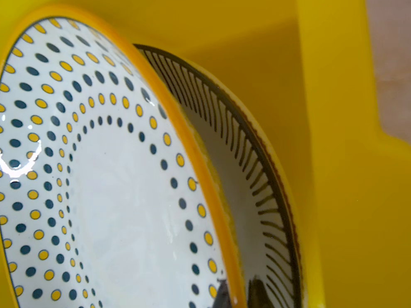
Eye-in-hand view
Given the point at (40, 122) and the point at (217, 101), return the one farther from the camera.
The point at (40, 122) lies farther out.
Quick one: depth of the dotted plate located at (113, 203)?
Approximately 0.172 meters.
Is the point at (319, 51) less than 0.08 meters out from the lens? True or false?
true
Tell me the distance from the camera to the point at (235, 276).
0.077 meters from the camera.
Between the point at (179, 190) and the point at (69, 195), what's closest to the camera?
The point at (179, 190) is closer to the camera.
